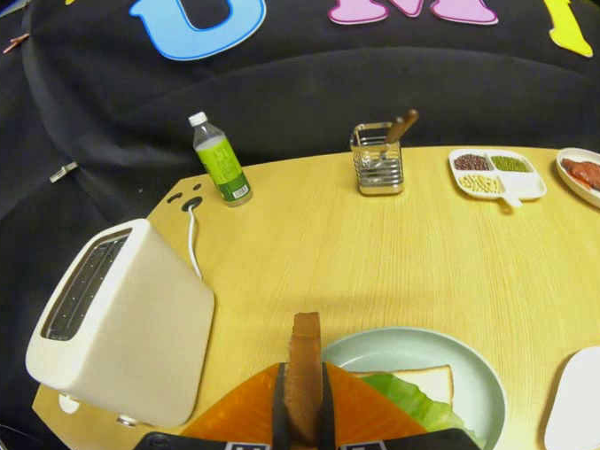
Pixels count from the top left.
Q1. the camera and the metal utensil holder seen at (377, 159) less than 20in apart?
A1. Yes.

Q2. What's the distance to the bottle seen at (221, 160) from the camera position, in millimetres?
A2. About 511mm.

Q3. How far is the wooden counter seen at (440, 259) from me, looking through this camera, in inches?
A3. About 13.0in.

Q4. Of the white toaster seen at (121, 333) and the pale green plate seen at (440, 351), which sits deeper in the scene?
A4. The pale green plate.

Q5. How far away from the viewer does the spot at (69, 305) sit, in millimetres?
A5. About 205mm.

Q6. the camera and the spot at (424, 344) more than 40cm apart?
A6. No.

